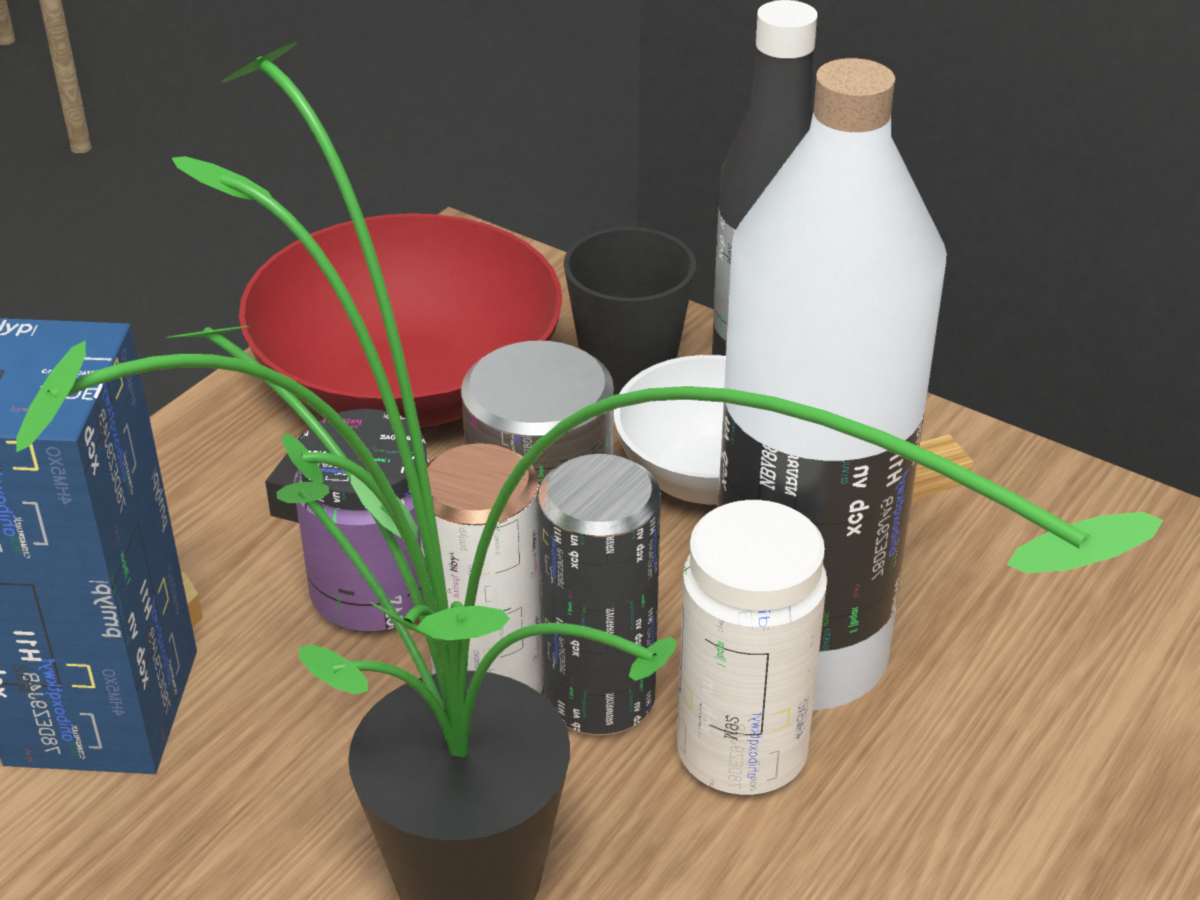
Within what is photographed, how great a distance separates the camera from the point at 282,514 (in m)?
0.965

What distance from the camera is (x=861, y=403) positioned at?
745 mm

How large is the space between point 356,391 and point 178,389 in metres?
1.147

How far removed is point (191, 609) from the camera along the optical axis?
0.898 metres

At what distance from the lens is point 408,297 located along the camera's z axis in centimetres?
110.2

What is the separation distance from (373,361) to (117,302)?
1743 millimetres

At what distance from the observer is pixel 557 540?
0.776 m

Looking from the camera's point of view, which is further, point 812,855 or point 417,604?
point 812,855

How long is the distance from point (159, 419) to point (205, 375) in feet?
3.763

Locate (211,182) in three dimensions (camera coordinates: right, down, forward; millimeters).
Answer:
(-128, -88, 598)

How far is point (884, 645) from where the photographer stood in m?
0.862

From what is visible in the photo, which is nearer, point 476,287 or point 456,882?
point 456,882

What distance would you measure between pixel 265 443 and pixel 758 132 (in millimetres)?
323

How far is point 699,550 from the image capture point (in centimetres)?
75.3

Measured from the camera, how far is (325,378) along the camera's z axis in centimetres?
105.4

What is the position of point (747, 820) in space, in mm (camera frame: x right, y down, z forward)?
(66, 166, 811)

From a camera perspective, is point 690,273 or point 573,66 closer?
point 690,273
